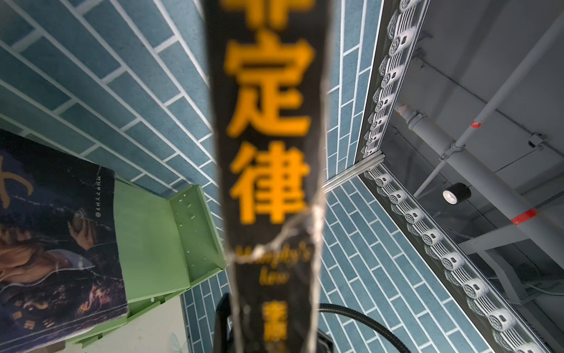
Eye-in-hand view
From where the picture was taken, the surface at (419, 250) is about 651 millimetres away.
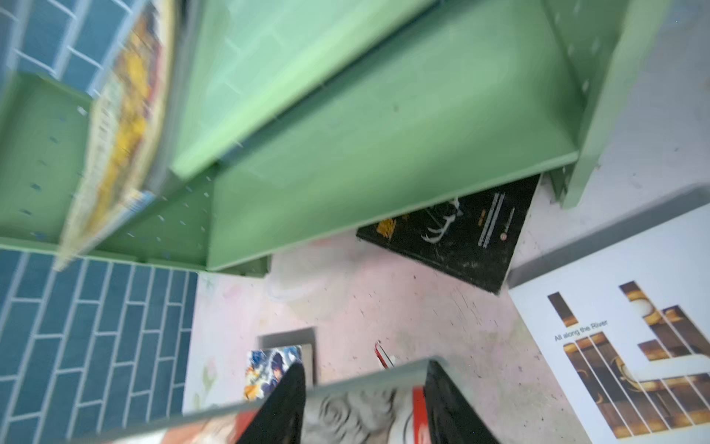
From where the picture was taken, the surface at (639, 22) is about 88 millimetres away.
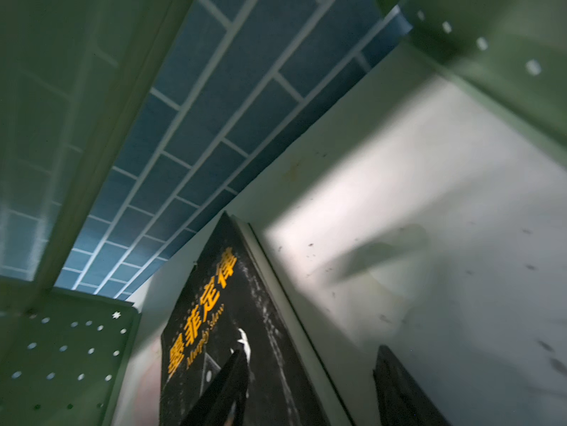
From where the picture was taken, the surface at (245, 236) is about 204 millimetres away.
